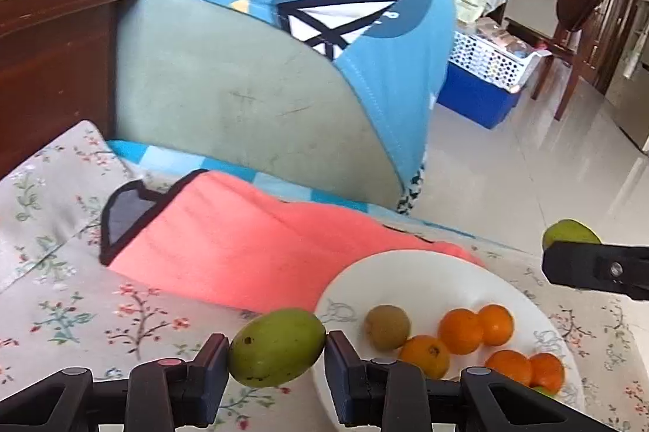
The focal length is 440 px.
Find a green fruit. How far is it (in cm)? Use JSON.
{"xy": [281, 344], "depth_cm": 13.6}
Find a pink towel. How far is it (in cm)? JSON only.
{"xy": [226, 243], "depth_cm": 29.4}
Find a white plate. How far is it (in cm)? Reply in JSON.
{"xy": [424, 283], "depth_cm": 31.6}
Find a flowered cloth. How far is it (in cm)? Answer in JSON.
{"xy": [7, 299], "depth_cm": 25.2}
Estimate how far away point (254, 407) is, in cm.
22.9
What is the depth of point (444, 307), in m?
0.305
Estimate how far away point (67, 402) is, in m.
0.079
